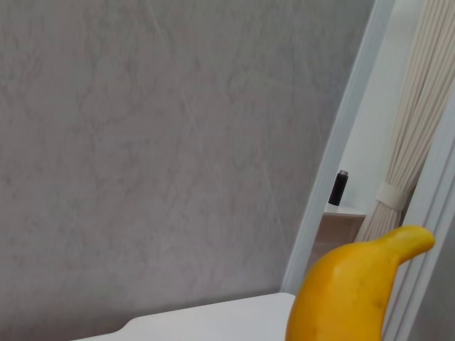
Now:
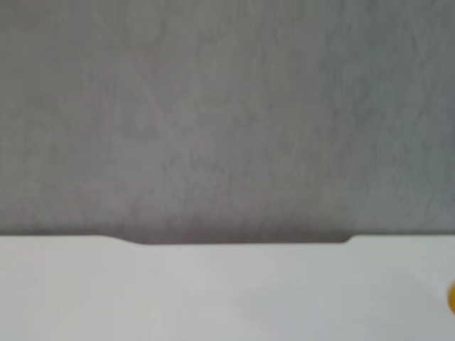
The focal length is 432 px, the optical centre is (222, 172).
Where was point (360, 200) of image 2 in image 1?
[138, 276]
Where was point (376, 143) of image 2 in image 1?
[151, 213]
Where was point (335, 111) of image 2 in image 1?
[99, 182]
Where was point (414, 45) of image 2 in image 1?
[182, 113]
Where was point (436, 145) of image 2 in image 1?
[215, 210]
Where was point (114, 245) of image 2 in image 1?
out of view
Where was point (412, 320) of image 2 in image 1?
out of view
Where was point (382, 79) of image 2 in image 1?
[151, 146]
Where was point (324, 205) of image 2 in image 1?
[95, 288]
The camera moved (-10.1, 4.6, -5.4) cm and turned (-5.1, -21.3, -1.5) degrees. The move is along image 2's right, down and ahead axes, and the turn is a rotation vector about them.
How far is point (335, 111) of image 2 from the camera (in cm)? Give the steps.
In image 1: (99, 182)
Lens distortion: small
With the camera's turn undone = (99, 182) rotated by (5.1, 21.3, 1.5) degrees = (263, 142)
Parallax in x = 263 - 335 = -72 px
Pixels from centre = 263 - 222 = 41 px
Depth = (focal length · move right - pixels from centre · move ahead) / parallax = (432 · (-10.1) - 41 · (-5.4)) / (-72) = (-4363.2 - (-221.4)) / (-72) = -4141.8 / (-72) = 57.5 cm
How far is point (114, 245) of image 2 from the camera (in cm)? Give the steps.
In image 1: out of view, so can't triangulate
Depth by eye ≈ 49.3 cm
